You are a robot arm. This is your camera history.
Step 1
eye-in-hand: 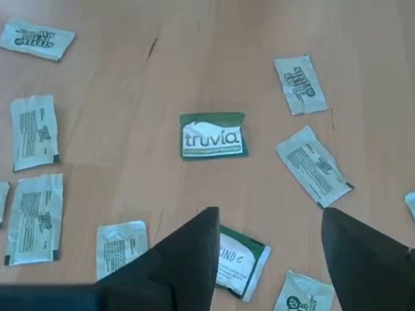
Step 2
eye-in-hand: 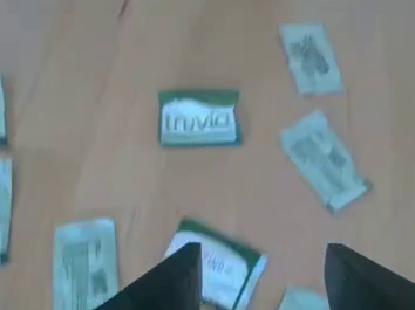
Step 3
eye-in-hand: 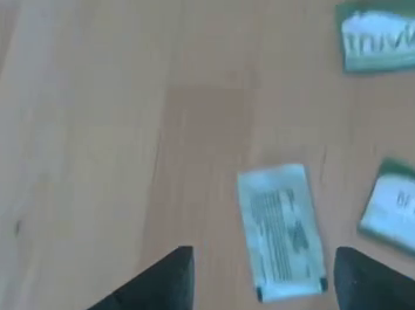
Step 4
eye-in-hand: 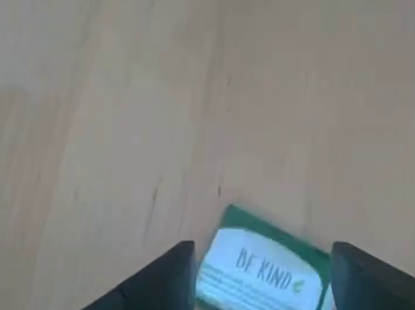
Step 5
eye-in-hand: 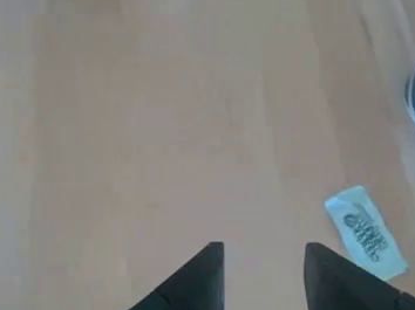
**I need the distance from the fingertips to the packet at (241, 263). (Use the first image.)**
109 mm.

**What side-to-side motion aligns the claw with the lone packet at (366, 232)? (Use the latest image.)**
79 mm to the right.

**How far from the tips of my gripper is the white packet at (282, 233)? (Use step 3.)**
71 mm.

